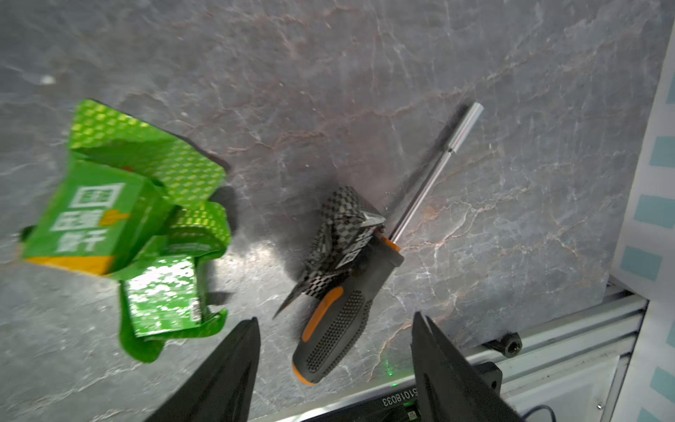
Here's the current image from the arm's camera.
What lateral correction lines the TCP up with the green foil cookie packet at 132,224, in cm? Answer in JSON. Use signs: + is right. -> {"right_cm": -8.5}
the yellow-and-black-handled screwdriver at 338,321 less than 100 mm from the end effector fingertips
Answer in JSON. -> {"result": true}
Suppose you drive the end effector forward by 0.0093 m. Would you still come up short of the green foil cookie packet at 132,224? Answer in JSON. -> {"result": true}
